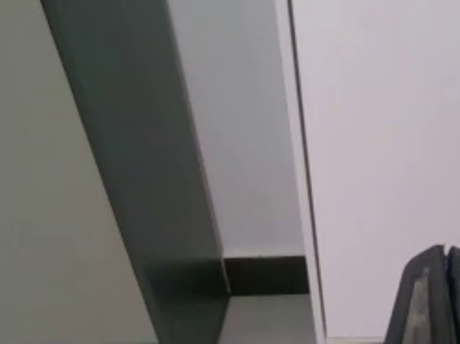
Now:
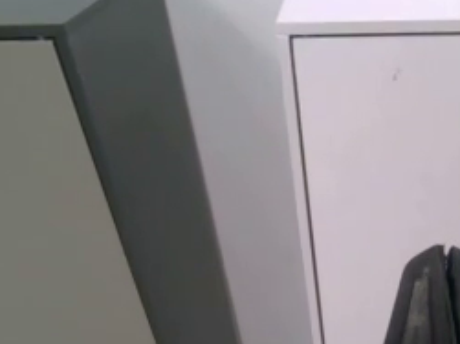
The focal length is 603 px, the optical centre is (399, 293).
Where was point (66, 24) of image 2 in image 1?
out of view
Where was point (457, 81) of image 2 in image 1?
out of view
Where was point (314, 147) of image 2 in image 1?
out of view
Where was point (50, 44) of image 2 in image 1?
out of view
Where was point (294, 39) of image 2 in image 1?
out of view
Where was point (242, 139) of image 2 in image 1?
out of view
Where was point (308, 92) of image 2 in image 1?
out of view
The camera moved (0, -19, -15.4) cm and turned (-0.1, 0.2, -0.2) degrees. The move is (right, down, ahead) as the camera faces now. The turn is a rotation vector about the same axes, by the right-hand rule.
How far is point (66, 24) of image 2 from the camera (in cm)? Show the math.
Match in image 1: out of view, so can't triangulate
Estimated depth: about 45.6 cm
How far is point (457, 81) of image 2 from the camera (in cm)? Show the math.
Match in image 1: out of view, so can't triangulate
Estimated depth: about 48.0 cm
